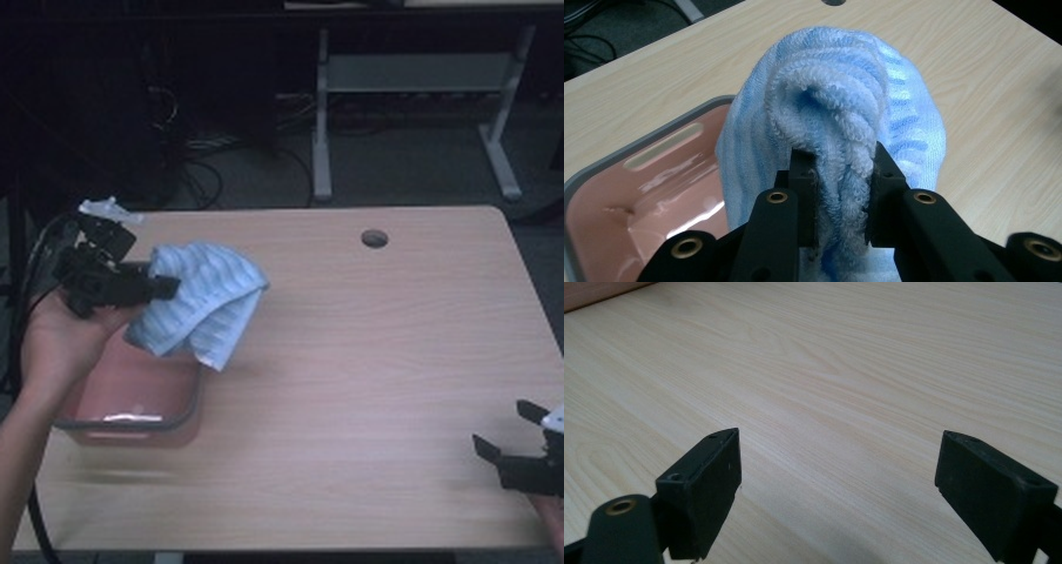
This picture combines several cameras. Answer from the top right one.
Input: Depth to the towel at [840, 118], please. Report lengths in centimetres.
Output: Estimated at 8.3 cm.
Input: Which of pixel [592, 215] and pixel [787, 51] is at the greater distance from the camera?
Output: Pixel [592, 215].
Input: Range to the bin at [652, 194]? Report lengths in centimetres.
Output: 29.5 cm.
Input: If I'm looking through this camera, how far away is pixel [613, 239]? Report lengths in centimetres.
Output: That's 25.1 cm.
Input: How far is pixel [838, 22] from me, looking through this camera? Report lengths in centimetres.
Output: It's roughly 44.5 cm from the lens.
